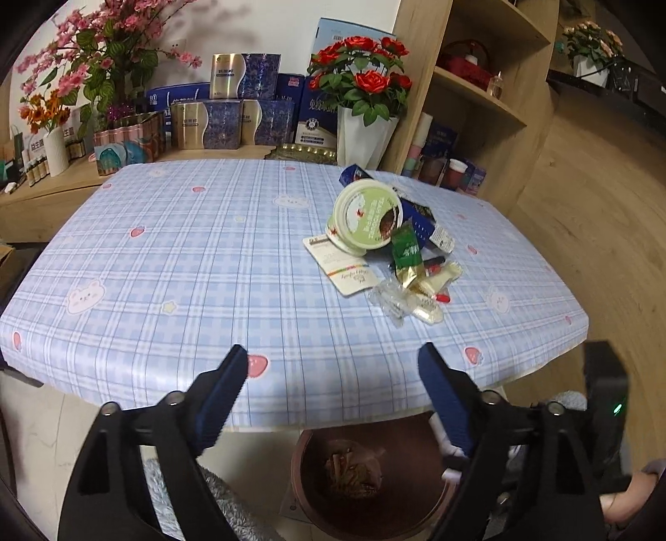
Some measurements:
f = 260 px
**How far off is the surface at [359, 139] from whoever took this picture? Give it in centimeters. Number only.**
61.7

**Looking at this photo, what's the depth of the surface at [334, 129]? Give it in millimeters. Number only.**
804

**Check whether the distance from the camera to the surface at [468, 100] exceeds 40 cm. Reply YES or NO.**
YES.

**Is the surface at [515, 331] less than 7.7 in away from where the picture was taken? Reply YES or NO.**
NO.

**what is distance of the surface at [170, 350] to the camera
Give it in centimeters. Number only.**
20.4

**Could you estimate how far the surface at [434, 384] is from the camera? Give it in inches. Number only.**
3.5

